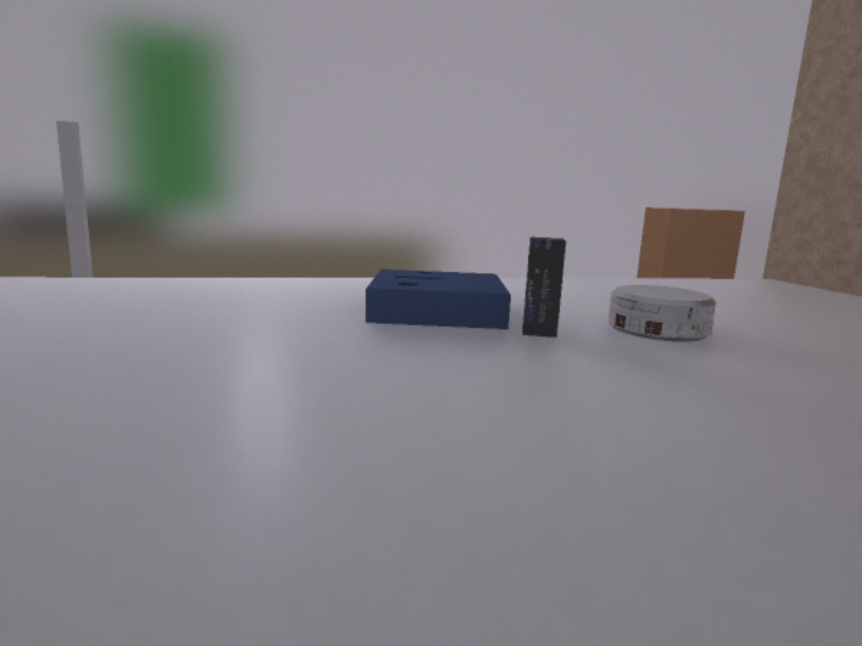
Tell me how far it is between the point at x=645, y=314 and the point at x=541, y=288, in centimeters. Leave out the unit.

9.2

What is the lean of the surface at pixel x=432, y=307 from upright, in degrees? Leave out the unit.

0

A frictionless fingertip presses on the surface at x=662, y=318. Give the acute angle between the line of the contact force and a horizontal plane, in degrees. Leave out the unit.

0

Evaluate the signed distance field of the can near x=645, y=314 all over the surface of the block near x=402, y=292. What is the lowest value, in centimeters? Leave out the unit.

9.4

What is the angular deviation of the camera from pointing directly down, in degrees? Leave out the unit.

76

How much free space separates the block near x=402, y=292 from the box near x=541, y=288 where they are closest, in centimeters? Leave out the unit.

1.2

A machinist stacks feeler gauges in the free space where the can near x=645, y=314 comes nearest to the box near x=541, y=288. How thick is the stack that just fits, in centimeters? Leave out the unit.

5.6

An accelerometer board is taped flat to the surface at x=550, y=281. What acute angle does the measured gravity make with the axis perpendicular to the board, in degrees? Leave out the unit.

90

